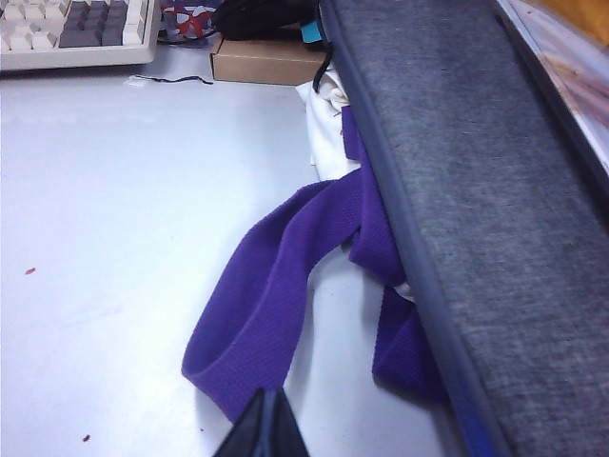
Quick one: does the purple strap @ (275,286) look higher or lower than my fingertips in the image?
Higher
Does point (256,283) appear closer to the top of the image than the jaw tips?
Yes
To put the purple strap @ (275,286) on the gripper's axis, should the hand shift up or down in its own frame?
Down
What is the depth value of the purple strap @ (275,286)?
About 21.6 centimeters
